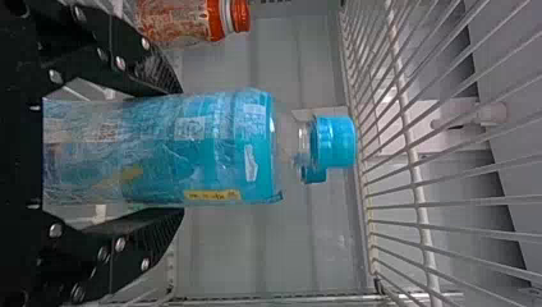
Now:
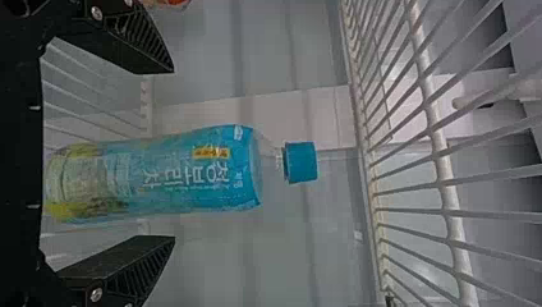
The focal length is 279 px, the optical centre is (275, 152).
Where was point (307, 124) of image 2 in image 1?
hidden
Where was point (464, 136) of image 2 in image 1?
[438, 151]
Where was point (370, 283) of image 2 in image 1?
[360, 272]
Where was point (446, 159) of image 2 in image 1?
[417, 168]
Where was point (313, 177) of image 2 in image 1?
[322, 179]
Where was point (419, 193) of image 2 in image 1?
[403, 197]
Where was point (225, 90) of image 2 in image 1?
hidden
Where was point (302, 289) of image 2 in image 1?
[305, 275]
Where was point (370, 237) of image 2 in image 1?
[362, 232]
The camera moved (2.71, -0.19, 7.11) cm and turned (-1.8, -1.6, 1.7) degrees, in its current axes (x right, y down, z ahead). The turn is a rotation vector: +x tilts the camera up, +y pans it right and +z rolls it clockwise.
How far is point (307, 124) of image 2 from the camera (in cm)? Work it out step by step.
In image 1: hidden, so can't triangulate
Estimated depth ≈ 35.9 cm
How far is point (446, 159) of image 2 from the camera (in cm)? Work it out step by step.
In image 1: (417, 168)
Lens distortion: small
Corrected for the turn = (417, 168) rotated by (1.8, 1.6, -1.7) degrees = (427, 155)
Shift in x = 427 − 446 = -19 px
Pixels from centre = 427 − 275 = 152 px
Depth = (focal length × move right − pixels from centre × move ahead) / shift = (279 × 2.71 − 152 × 7.11) / (-19) = (756.09 − 1080.72) / (-19) = -324.63 / (-19) = 17.1 cm
